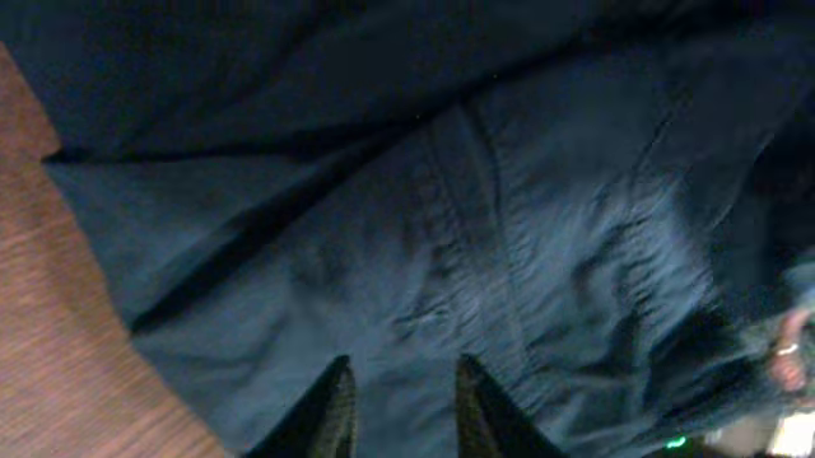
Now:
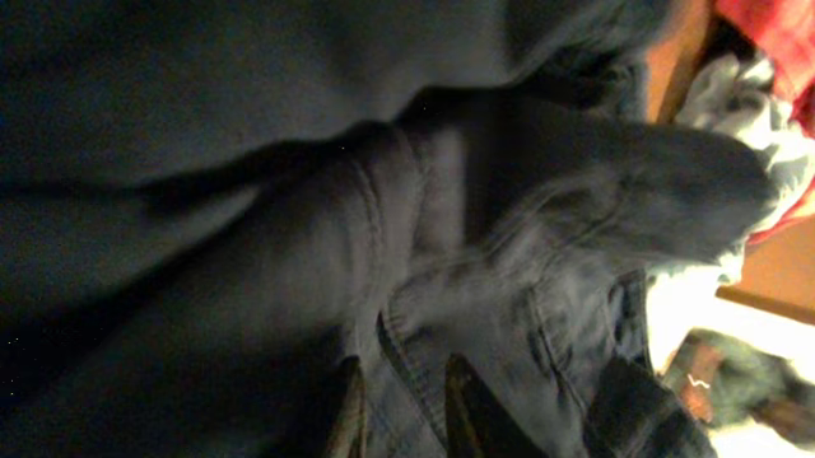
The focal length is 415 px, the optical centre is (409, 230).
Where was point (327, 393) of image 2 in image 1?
on the gripper
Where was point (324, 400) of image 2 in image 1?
on the gripper
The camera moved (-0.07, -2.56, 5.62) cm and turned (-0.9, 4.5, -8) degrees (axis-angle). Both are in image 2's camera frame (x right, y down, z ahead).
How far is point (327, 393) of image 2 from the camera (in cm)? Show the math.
Match in image 1: it moves with the camera, so can't triangulate
Estimated depth: about 7.3 cm
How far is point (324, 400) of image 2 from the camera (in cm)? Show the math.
Match in image 1: it moves with the camera, so can't triangulate
Estimated depth: about 7.1 cm
